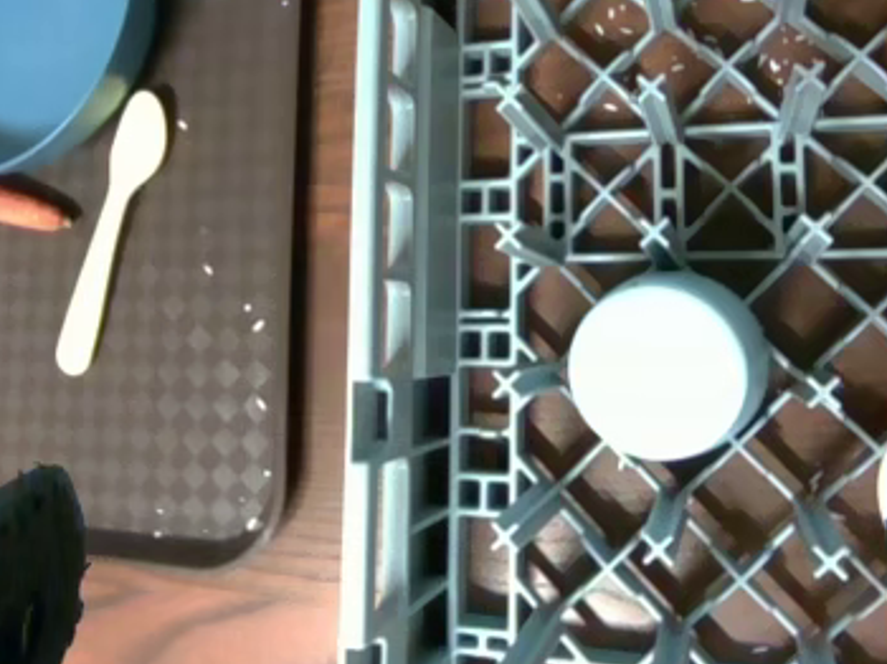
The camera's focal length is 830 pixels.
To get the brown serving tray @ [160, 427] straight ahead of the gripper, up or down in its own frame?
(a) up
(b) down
b
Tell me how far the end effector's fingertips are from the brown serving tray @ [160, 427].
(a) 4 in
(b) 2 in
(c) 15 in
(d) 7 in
c
